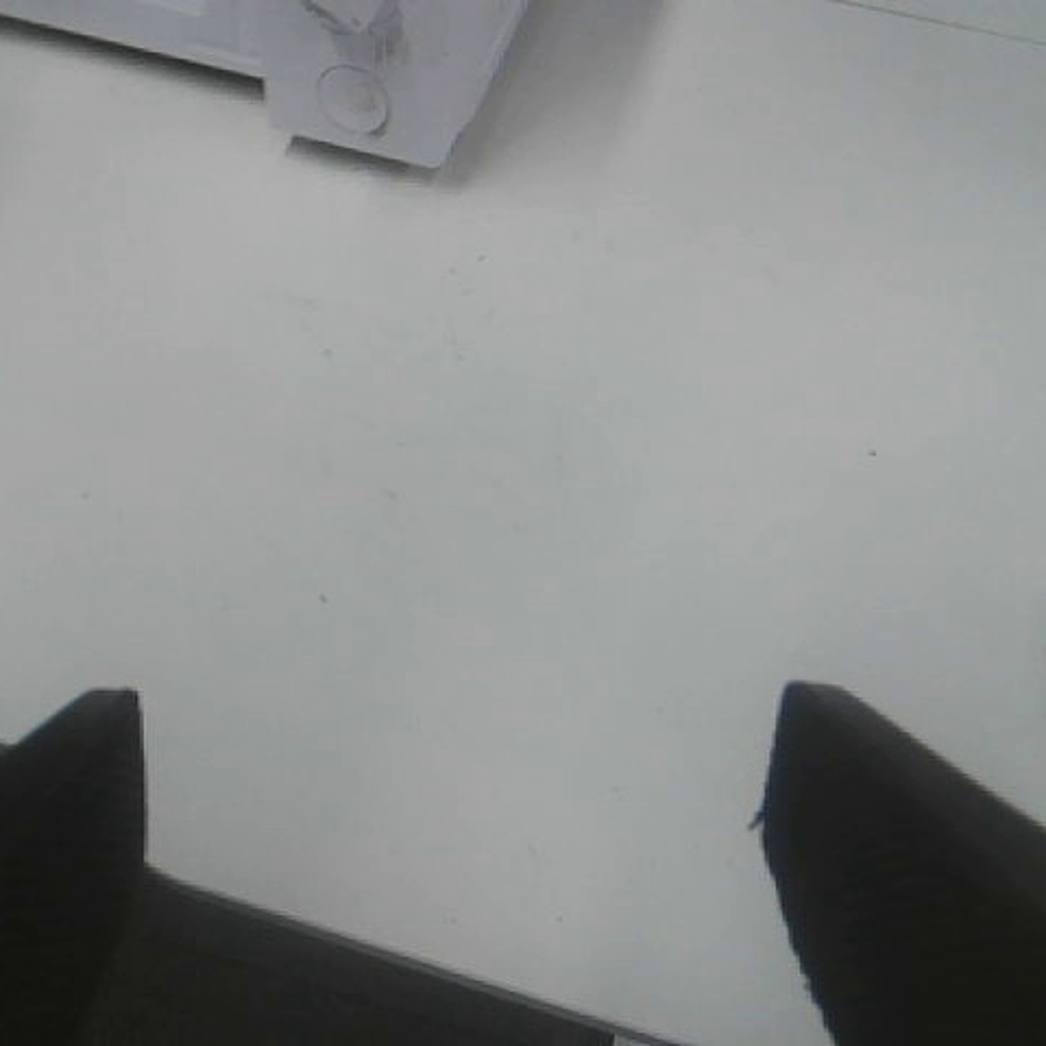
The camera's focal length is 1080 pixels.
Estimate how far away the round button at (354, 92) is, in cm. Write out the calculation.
Real span ~ 3.1 cm
Opposite edges: (354, 68), (354, 131)
Span in the image = 131 - 68 = 63 px
Depth = focal length * real span / span in the image = 1080 * 3.1 / 63 = 53.1 cm
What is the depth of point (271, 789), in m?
0.380
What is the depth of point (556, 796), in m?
0.384
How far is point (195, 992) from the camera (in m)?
0.339
